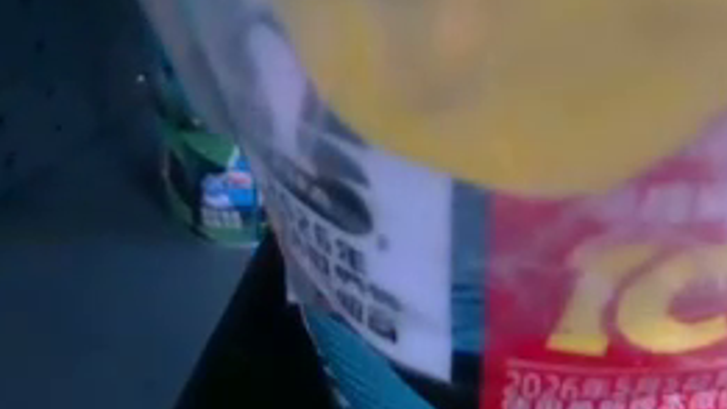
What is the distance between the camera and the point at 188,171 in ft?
1.231

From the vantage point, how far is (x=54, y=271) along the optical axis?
1.303ft

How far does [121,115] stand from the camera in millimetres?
445

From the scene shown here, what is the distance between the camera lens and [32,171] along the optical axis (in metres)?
0.419

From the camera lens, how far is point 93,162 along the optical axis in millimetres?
432

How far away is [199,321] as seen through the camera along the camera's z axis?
15.44 inches

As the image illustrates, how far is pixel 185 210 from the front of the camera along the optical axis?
401 mm

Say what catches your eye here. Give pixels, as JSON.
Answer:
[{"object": "can", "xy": [700, 179]}]

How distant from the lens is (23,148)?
40.7 cm

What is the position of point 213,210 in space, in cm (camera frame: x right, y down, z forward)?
(-6.1, 0.2, 39.0)
